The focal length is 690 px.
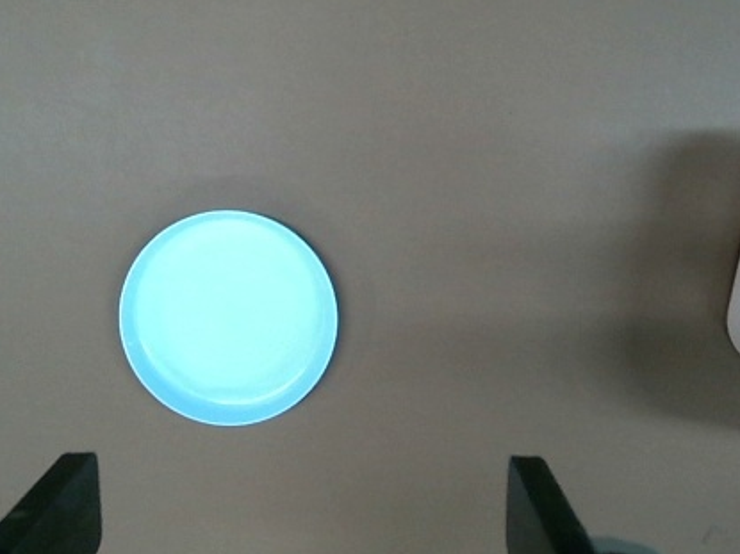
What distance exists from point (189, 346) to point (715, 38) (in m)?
0.526

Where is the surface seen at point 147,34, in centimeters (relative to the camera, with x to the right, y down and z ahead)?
(-19.0, -20.6, 56.8)

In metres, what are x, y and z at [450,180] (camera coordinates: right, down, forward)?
(0.069, -0.084, 0.596)

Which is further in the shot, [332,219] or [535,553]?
[332,219]

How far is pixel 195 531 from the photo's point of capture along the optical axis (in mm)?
631

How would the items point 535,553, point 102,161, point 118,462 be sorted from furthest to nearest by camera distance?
1. point 118,462
2. point 102,161
3. point 535,553

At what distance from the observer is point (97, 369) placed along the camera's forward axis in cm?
60.7

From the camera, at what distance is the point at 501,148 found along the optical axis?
59.3 centimetres

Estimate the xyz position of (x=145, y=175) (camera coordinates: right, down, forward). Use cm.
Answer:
(-19.4, -8.8, 58.5)

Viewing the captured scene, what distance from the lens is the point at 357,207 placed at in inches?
23.47

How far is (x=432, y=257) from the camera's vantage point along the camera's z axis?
0.605 metres

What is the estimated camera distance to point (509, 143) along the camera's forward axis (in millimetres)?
593

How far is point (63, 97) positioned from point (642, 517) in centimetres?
63.4

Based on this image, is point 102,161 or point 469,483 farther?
point 469,483

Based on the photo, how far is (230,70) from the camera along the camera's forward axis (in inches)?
22.64

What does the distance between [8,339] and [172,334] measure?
147 millimetres

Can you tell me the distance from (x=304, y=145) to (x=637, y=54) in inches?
11.66

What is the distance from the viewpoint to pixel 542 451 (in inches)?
24.91

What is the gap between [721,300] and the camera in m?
0.620

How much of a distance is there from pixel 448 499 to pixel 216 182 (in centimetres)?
34.9

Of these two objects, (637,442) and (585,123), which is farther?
(637,442)

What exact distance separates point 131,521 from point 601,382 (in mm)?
439

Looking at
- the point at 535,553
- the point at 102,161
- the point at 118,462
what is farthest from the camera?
the point at 118,462
